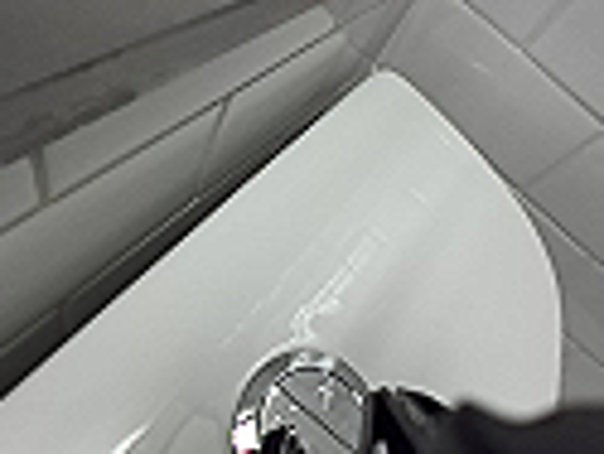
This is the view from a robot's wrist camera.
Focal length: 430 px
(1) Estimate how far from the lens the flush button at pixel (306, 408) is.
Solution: 16.6cm
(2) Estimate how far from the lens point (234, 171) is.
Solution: 25.7cm
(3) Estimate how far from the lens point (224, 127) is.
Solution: 19.8cm
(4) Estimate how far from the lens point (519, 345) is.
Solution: 22.2cm
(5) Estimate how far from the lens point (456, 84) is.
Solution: 32.4cm
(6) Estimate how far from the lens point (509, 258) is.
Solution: 25.3cm
